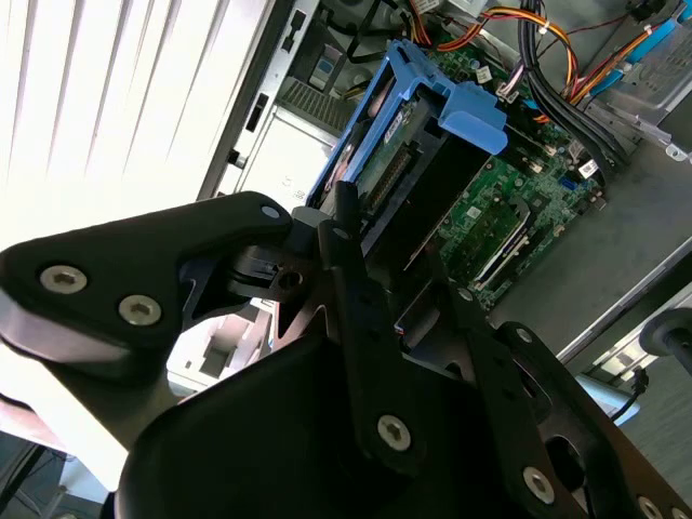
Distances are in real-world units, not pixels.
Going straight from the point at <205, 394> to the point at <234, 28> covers 0.42 m.
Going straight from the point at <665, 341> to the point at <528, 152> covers 0.35 m.
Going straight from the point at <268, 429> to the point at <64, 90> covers 0.50 m.
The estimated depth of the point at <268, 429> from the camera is 0.07 m.
